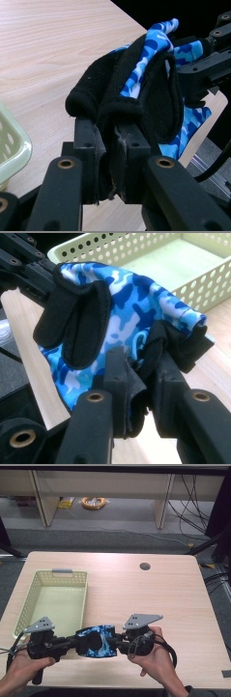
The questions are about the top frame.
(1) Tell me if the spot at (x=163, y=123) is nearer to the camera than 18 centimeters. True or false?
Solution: True.
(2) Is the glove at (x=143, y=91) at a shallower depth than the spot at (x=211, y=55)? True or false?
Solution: True.
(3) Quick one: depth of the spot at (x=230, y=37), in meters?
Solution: Close to 0.175 meters.
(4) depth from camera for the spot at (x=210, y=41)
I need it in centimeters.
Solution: It's roughly 16.7 centimeters from the lens.
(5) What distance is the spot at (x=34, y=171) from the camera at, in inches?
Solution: 8.2 inches.
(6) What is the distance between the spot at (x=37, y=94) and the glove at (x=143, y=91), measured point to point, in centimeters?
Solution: Estimated: 20.6 centimeters.
